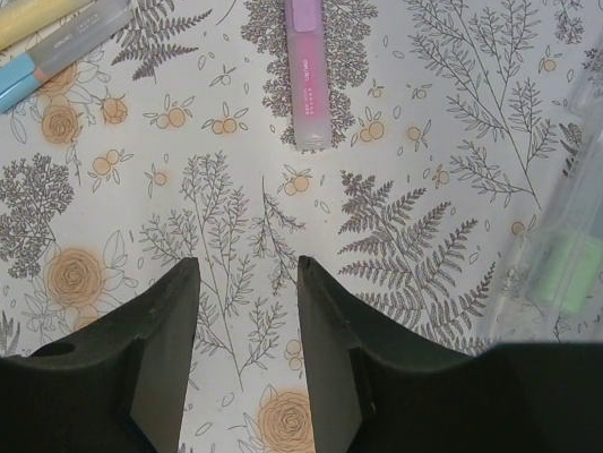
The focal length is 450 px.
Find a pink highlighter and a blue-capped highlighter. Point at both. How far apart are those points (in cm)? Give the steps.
Pink highlighter: at (303, 59), depth ~ 28.1 cm
Blue-capped highlighter: at (59, 53), depth ~ 29.6 cm
Gap in the image plane ~ 16.2 cm
Depth gap = 29.6 - 28.1 = 1.5 cm
Total distance = sqrt(gap in the image plane**2 + depth gap**2) = sqrt(16.2**2 + 1.5**2) = 16.3 cm
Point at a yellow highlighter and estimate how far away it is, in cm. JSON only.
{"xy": [14, 19], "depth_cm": 29.8}
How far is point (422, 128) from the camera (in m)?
0.287
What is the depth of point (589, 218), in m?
0.275
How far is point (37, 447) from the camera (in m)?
0.046
